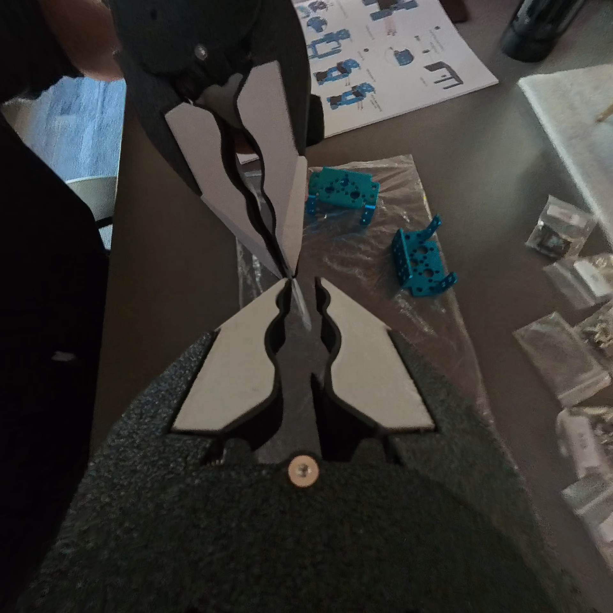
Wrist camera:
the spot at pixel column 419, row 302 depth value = 0.209 meters
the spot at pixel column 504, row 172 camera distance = 0.242 meters
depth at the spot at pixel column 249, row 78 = 0.121 meters
